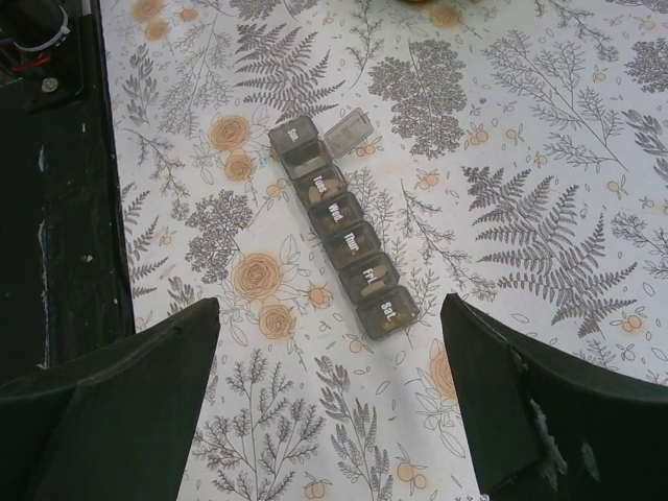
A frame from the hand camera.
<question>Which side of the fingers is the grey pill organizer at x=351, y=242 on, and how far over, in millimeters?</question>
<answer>Right by 13 mm</answer>
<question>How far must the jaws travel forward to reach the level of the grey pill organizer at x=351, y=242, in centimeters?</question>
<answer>12.3 cm</answer>
